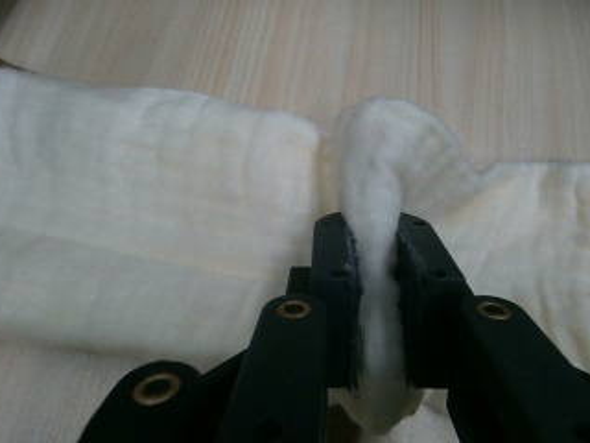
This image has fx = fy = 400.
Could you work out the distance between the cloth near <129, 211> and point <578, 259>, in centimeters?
12.3 cm.

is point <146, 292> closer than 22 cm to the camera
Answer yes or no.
Yes.

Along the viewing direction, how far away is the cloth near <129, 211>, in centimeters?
11.7 cm.

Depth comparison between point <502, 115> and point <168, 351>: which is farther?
Point <502, 115>.

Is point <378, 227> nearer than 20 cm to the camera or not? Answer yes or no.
Yes.

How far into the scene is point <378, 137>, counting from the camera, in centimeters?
10.5 cm.

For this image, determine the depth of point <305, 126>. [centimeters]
11.1 cm.

